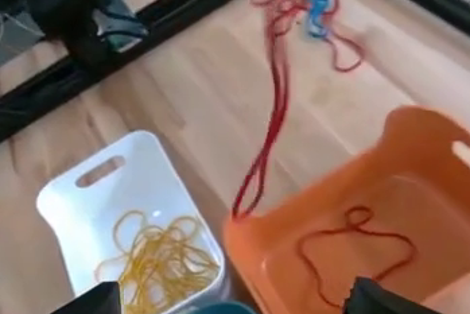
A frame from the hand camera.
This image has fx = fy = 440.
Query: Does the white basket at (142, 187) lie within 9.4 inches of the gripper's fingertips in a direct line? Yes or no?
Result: No
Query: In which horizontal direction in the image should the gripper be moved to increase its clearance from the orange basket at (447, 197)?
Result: Left
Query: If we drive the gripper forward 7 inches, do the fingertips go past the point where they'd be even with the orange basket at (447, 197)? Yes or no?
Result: No
